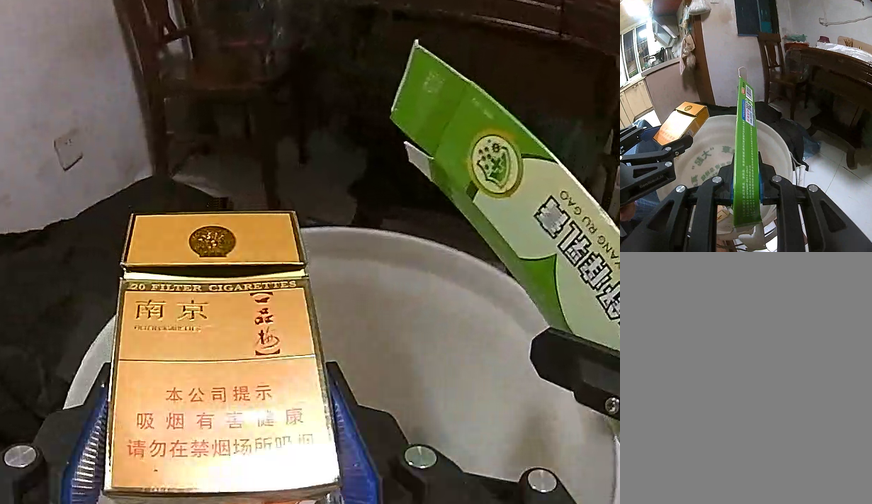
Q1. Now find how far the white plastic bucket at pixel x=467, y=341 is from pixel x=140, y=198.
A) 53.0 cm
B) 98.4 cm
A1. B)

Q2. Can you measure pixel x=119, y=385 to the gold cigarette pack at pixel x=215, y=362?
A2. 2.5 cm.

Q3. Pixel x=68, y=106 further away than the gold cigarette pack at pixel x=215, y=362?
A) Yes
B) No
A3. A)

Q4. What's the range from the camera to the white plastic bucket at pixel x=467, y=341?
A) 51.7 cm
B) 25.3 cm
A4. B)

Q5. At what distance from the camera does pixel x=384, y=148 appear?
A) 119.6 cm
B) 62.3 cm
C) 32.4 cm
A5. A)

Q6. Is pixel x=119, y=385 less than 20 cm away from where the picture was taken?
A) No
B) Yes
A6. B)

